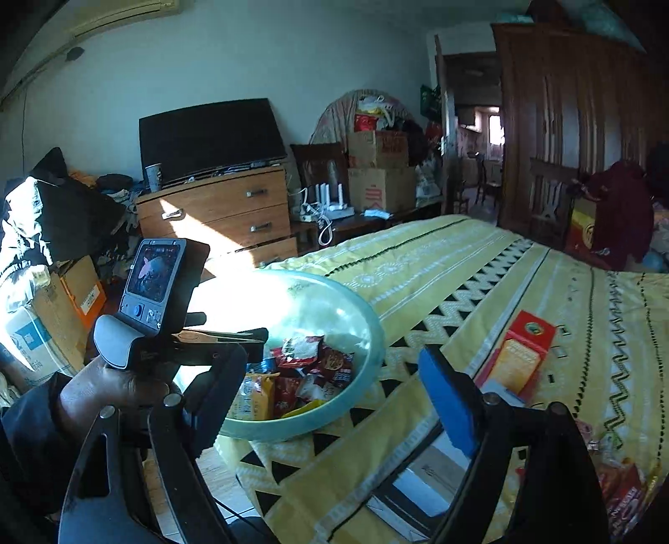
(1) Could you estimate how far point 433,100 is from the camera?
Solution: 203.2 cm
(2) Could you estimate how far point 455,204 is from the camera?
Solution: 214.8 cm
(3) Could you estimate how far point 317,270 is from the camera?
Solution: 72.9 cm
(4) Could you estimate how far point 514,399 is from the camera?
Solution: 21.2 cm
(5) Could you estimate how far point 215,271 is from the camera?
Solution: 113.5 cm
